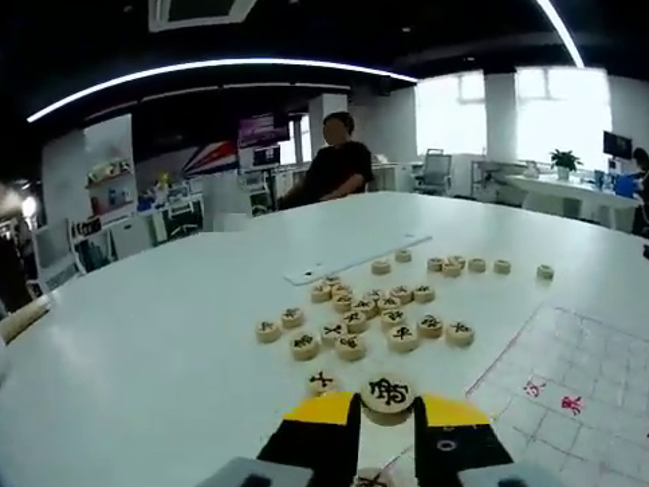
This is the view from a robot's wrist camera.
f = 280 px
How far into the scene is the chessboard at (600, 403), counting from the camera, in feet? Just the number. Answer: 0.4
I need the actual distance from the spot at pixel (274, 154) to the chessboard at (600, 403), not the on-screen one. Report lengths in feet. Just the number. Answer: 11.0
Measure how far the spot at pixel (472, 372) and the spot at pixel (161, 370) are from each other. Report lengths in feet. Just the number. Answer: 1.0
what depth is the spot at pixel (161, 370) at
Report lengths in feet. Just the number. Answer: 0.8
